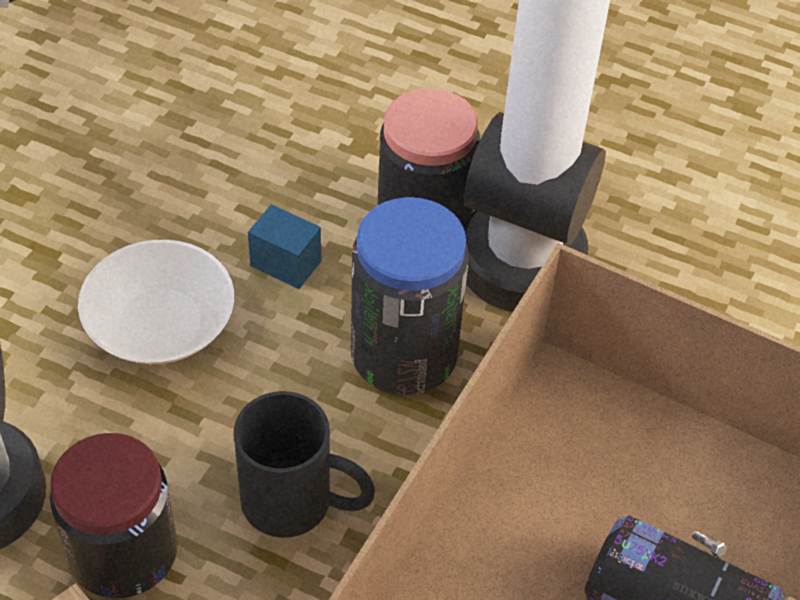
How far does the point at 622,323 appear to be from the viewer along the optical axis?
112.0 centimetres

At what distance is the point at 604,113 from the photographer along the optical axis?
1351 millimetres

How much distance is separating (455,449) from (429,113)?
11.14 inches

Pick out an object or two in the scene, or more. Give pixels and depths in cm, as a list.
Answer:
- jar (113,515): 96.2 cm
- bolt (714,546): 101.6 cm

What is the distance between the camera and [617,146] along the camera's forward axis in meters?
1.33

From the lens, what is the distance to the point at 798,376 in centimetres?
106.2

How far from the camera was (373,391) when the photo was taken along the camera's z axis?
1155mm

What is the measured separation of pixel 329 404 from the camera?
3.760 ft

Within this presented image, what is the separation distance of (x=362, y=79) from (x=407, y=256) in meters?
0.36

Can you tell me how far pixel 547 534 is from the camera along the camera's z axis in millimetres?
1080

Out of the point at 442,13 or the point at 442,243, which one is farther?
the point at 442,13

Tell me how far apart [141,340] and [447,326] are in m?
0.25

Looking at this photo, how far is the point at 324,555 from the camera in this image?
1.07 meters

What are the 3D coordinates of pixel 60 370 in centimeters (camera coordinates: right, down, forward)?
(-26.7, 5.5, 115.7)

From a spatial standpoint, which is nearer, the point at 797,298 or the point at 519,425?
the point at 519,425

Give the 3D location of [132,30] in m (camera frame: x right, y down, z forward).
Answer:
(-0.254, -0.256, 1.397)

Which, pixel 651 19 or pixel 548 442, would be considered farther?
pixel 651 19

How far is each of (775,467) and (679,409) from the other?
85 millimetres
